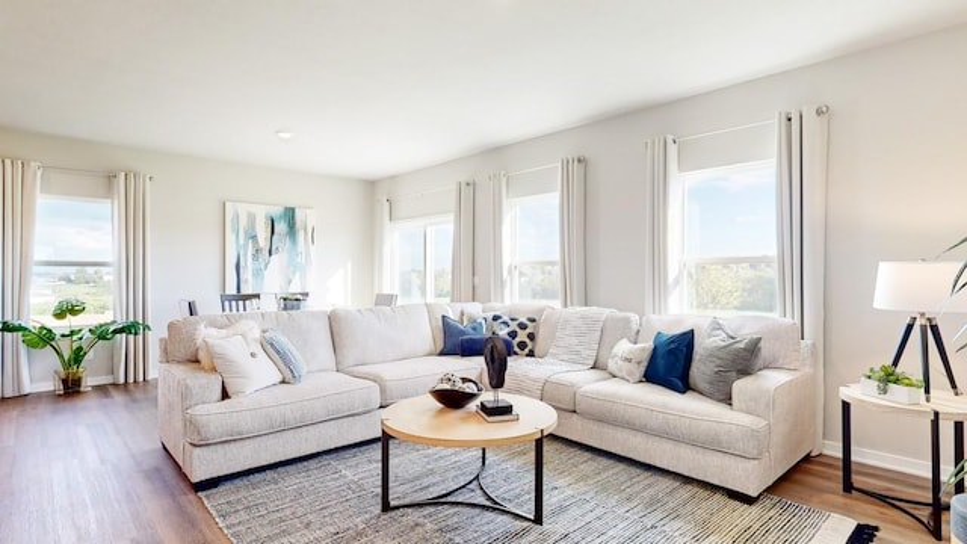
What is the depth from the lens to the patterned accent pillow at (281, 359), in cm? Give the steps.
Edges: (267, 330), (299, 382)
True size across the view ~ 39.9 cm
Apparent size = sqrt((299 - 267)**2 + (382 - 330)**2) = 61 px
Focal length ~ 500 px
Distance from the camera = focal length * true size / apparent size = 500 * 39.9 / 61 = 327.0 cm
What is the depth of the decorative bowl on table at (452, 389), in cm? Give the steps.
Edges: (439, 377), (472, 403)
True size across the view ~ 20.9 cm
Apparent size = sqrt((472 - 439)**2 + (403 - 377)**2) = 42 px
Distance from the camera = focal length * true size / apparent size = 500 * 20.9 / 42 = 248.8 cm
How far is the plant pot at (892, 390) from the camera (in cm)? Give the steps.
Edges: (858, 386), (923, 398)
True size across the view ~ 32.1 cm
Apparent size = sqrt((923 - 858)**2 + (398 - 386)**2) = 66 px
Distance from the camera = focal length * true size / apparent size = 500 * 32.1 / 66 = 243.2 cm
